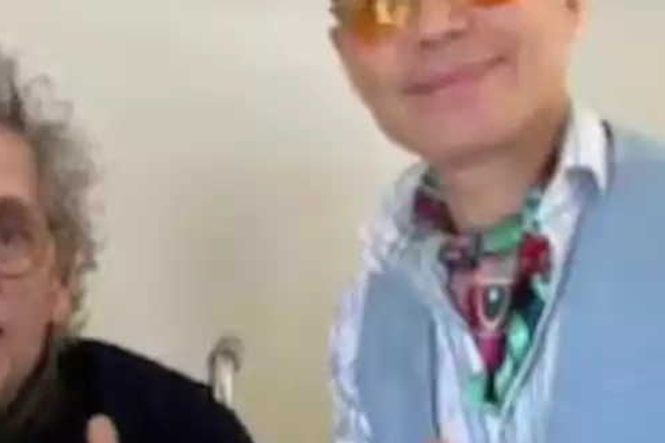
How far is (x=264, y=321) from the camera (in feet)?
6.81

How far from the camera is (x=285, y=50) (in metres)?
2.00

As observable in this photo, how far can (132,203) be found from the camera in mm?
2066

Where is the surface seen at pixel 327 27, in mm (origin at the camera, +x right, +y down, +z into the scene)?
(-6, -206, 1977)

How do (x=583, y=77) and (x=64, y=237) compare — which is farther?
(x=583, y=77)

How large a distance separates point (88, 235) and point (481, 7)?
0.54 metres

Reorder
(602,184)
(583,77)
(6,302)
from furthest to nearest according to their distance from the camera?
(583,77) > (6,302) > (602,184)

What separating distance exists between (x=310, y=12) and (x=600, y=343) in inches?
32.9

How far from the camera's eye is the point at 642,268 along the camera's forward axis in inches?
48.6

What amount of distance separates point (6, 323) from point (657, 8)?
79 centimetres

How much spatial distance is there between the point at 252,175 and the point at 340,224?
111 millimetres

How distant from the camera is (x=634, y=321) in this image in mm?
1228

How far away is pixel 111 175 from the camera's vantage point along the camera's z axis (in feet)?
6.75

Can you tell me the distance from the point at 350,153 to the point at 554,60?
0.75 meters

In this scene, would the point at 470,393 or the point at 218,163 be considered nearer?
the point at 470,393

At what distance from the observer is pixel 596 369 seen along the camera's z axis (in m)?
1.23

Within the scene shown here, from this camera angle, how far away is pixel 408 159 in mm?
2033

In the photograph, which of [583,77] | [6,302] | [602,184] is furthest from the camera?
[583,77]

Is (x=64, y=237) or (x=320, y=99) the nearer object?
(x=64, y=237)

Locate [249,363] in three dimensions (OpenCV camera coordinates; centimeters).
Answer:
(-9, 16, 210)

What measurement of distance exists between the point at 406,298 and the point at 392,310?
0.02 m

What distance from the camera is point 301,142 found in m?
2.02

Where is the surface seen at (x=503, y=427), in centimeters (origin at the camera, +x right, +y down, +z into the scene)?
(12, 14, 128)
